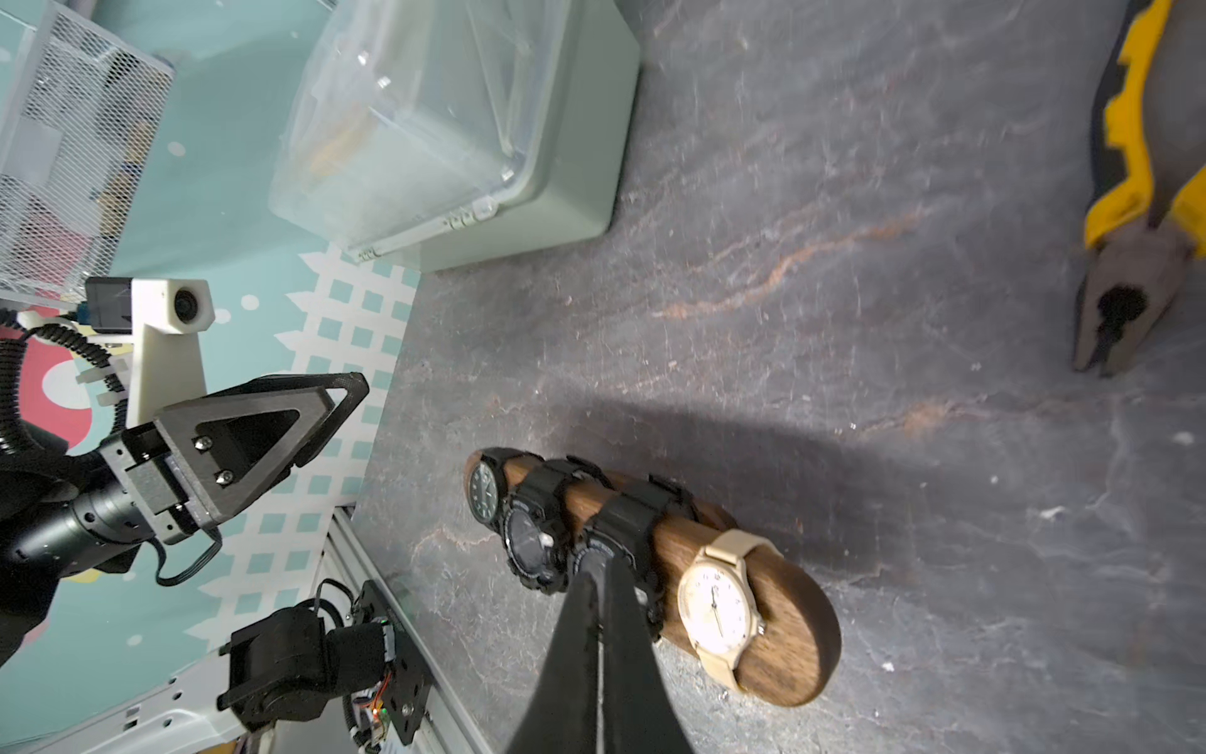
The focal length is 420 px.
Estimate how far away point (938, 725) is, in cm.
18.6
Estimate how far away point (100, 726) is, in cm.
35.1
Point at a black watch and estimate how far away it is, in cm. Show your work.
Position in the image: (487, 491)
Edges: (478, 521), (506, 448)
Apparent size = √((506 - 478)² + (521 - 448)²) = 78 px
Physical size ≈ 5.3 cm
Depth = focal length × physical size / apparent size = 420 × 5.3 / 78 = 28.5 cm
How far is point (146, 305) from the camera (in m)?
0.251
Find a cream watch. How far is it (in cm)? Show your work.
Position in the image: (718, 611)
Edges: (678, 599), (759, 613)
Apparent size = √((759 - 678)² + (613 - 599)²) = 82 px
Physical size ≈ 3.3 cm
Depth = focal length × physical size / apparent size = 420 × 3.3 / 82 = 16.9 cm
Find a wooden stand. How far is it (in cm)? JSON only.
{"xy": [789, 661], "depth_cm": 15.8}
